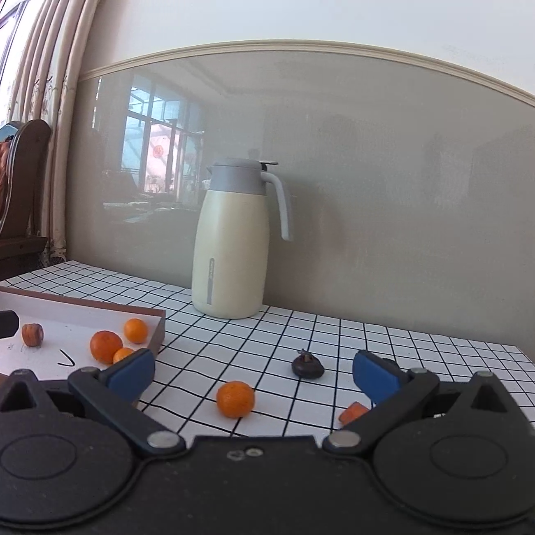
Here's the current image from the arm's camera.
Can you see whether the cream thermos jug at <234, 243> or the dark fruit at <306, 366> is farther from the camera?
The cream thermos jug.
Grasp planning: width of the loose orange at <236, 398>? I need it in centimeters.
4.0 centimeters.
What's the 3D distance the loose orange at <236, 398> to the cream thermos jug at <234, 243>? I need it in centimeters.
27.8 centimeters.
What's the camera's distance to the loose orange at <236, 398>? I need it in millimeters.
286 millimeters.
